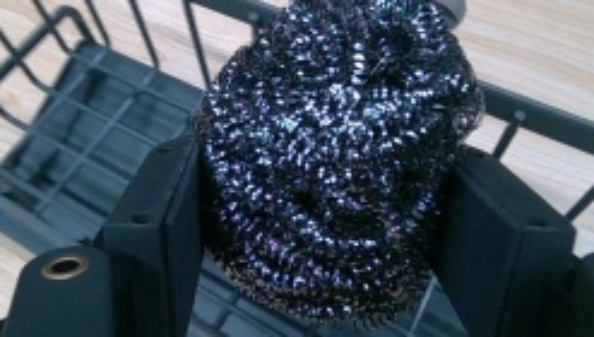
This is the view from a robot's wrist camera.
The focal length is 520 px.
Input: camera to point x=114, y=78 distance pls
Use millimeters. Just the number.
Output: 218
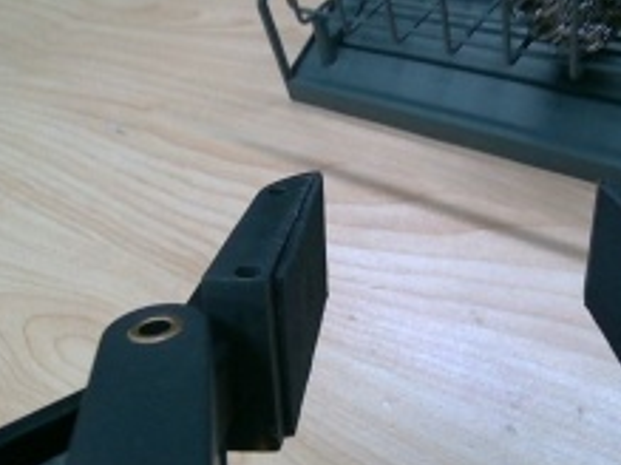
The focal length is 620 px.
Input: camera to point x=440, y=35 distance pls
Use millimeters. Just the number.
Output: 288
